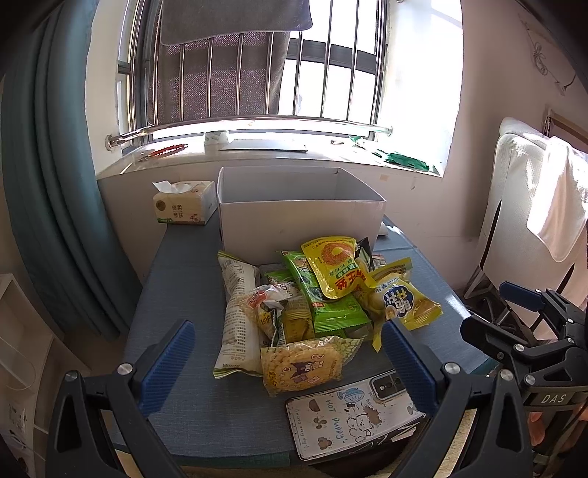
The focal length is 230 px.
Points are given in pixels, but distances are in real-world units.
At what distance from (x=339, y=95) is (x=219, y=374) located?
1.094 m

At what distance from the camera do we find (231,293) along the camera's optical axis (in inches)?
11.10

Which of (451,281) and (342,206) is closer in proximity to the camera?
(342,206)

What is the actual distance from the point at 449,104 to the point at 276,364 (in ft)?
3.055

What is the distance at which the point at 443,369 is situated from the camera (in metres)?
0.063

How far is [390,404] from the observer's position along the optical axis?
7.77 inches

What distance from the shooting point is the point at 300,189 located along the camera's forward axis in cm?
53.1

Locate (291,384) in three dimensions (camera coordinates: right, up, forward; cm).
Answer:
(0.2, -13.2, 20.5)

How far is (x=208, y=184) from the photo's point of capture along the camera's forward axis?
490 mm

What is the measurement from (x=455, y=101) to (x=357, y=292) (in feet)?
2.611

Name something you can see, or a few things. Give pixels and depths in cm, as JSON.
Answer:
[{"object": "phone", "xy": [353, 416], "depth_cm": 19.0}, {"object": "tissue pack", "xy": [184, 206], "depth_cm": 45.8}, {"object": "open white box", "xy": [298, 217], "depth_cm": 35.2}, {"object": "windowsill", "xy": [257, 154], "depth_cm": 59.2}, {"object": "blue table", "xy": [184, 287], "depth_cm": 33.7}]

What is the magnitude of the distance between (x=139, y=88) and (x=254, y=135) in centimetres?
64.8

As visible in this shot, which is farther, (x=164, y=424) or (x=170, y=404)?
(x=170, y=404)

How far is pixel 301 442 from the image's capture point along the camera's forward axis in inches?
6.58

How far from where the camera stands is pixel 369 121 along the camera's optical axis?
0.947 metres

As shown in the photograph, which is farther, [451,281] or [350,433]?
[451,281]

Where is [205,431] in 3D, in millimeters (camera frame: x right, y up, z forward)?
(-89, -185, 171)

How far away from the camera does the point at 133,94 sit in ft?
2.101
